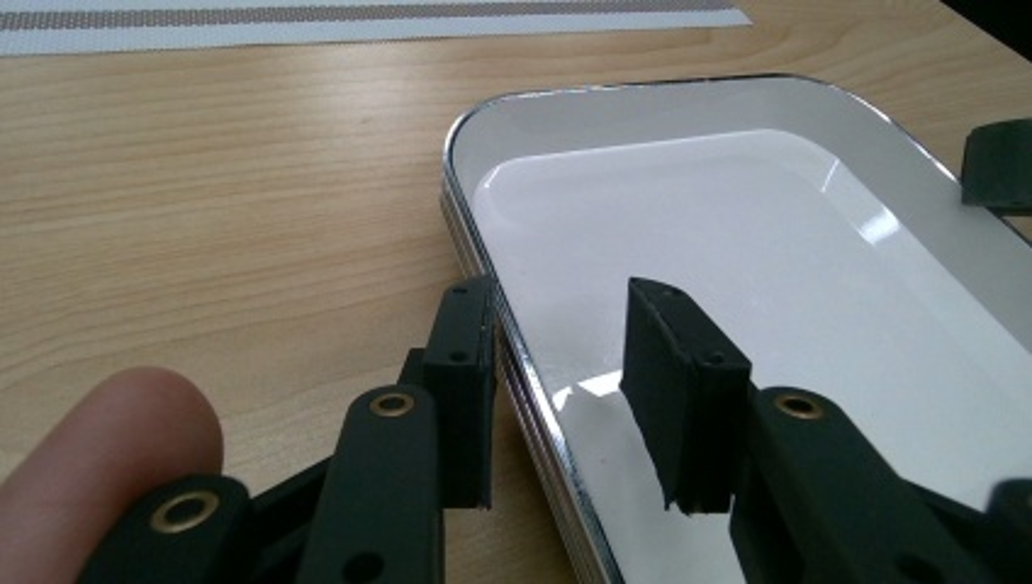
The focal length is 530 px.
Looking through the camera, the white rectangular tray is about 6.7 in away.
